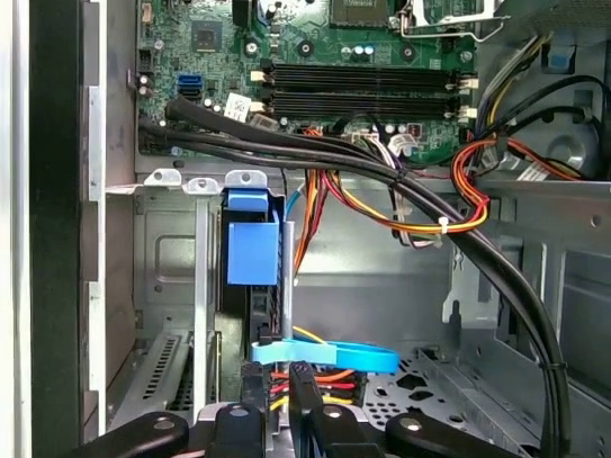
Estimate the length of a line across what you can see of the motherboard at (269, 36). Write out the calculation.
Physical size ≈ 24.3 cm
Endpoints: (139, 30), (474, 46)
Size in the image = √((474 − 139)² + (46 − 30)²) = 335 px
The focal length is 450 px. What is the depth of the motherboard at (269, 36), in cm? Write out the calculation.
Distance = focal length × physical size / size in the image = 450 × 24.3 / 335 = 32.6 cm
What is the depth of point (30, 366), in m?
0.17
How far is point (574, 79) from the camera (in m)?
0.31
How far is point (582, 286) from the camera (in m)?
0.23
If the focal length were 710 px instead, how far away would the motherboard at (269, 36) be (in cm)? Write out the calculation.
Distance = focal length × physical size / size in the image = 710 × 24.3 / 335 = 51.5 cm
